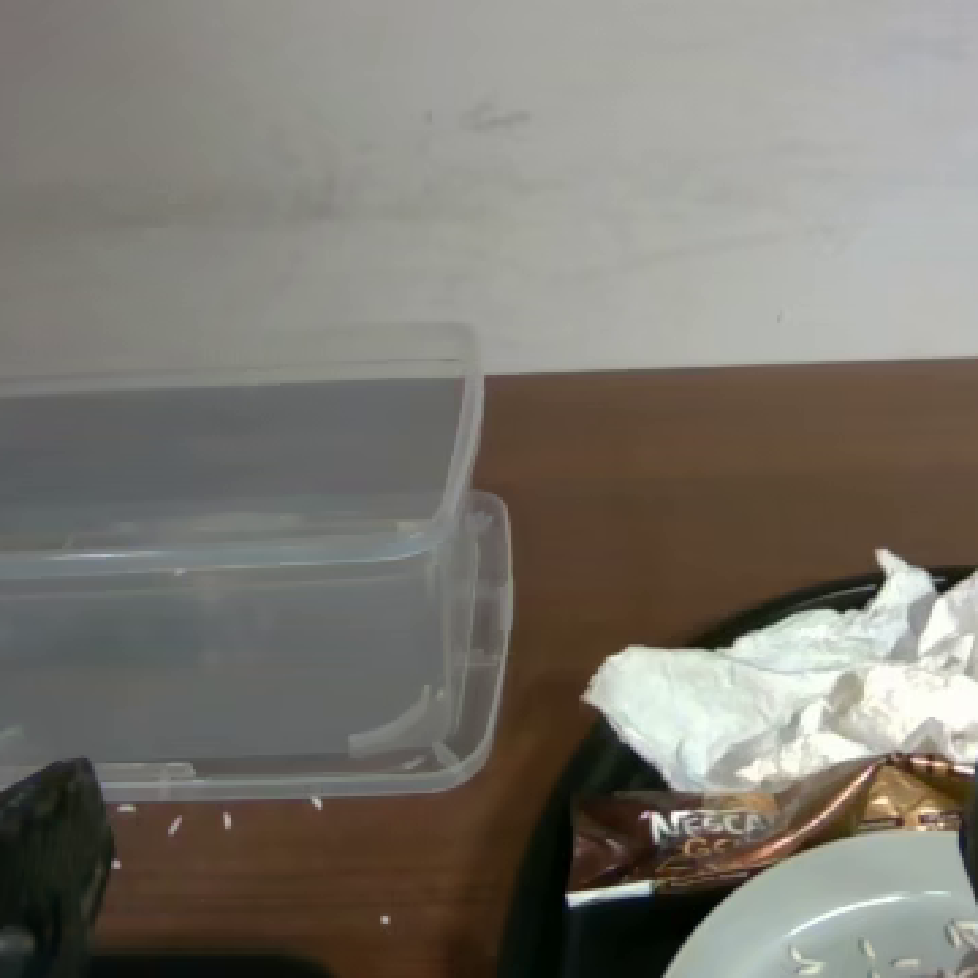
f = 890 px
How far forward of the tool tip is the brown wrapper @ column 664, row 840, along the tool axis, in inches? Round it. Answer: 5 in
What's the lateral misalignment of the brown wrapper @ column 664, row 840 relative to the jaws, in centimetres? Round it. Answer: 4 cm right
